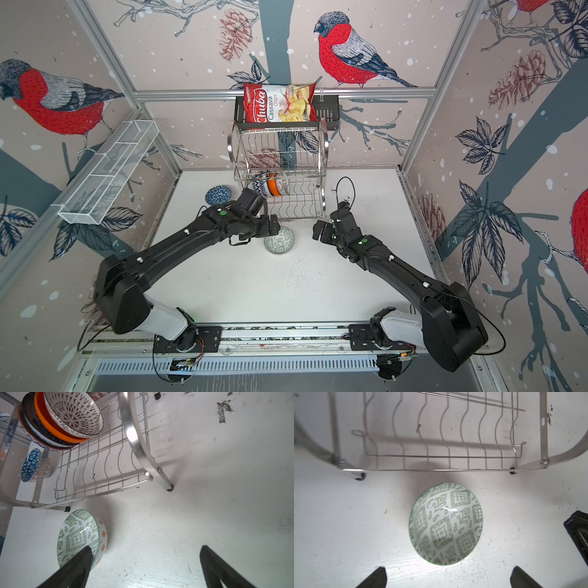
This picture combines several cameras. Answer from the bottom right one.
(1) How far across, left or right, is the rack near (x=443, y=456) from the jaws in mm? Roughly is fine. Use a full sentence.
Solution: The left-right offset of the rack near (x=443, y=456) with respect to the end effector is 5 mm to the left.
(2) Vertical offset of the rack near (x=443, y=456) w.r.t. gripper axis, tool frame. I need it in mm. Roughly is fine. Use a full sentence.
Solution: According to the wrist camera, the rack near (x=443, y=456) sits relative to the claw's center line at 45 mm up.
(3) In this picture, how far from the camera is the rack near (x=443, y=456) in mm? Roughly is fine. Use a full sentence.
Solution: Measured from the camera, the rack near (x=443, y=456) is 246 mm away.
